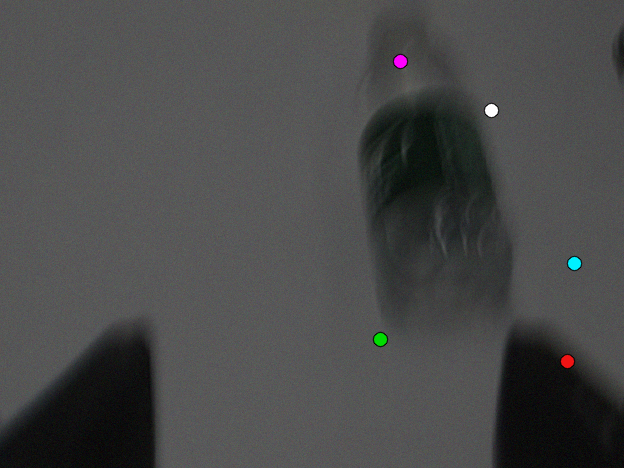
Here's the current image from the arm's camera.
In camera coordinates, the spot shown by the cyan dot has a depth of 42.9 centimetres.
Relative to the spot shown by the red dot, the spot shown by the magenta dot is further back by 32.5 centimetres.
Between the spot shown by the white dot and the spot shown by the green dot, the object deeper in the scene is the spot shown by the white dot.
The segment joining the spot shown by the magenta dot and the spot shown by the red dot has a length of 34.0 centimetres.
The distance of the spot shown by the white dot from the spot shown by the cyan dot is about 10.2 centimetres.
